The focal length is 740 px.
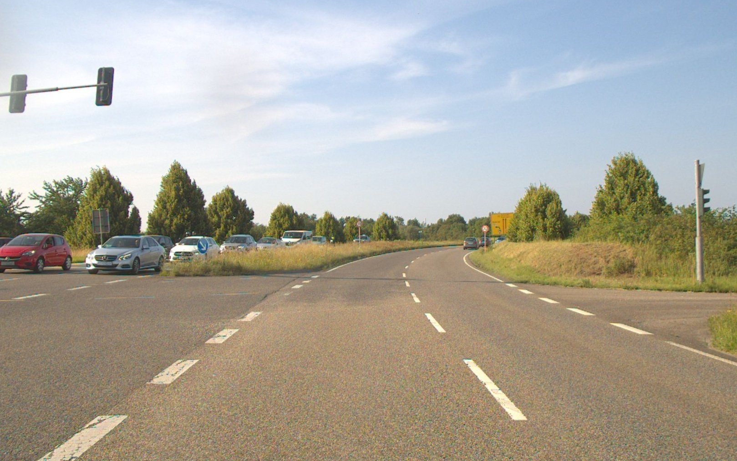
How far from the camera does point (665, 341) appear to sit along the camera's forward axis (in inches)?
461

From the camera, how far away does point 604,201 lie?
1801 inches

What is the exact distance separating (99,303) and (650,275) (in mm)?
20800

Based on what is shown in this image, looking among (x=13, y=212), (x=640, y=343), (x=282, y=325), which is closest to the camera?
(x=640, y=343)

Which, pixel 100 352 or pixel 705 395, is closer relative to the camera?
pixel 705 395

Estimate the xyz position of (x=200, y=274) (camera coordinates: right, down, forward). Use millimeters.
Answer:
(-6221, 1560, 27171)

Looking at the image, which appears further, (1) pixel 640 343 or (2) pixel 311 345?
(1) pixel 640 343

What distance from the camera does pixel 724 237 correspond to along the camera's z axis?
99.0ft

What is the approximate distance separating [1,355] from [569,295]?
51.2 ft

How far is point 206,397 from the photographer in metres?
7.06

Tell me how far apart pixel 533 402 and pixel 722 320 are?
7118mm

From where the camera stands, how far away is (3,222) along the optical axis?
241ft

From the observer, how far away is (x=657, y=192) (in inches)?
1769

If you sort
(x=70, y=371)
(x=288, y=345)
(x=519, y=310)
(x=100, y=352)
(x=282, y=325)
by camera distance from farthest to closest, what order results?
1. (x=519, y=310)
2. (x=282, y=325)
3. (x=288, y=345)
4. (x=100, y=352)
5. (x=70, y=371)

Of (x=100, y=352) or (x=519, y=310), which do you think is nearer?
(x=100, y=352)

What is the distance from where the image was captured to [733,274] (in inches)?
1081

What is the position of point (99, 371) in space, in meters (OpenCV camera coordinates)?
(-3.05, 1.51, 8.28)

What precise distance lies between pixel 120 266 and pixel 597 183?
3132 centimetres

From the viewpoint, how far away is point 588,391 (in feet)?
25.2

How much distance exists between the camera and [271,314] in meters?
14.7

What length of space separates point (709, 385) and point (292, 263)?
25.1 meters

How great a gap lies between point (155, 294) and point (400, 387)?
12916mm

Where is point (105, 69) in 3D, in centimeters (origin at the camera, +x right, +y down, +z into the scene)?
(-1001, -584, 2796)
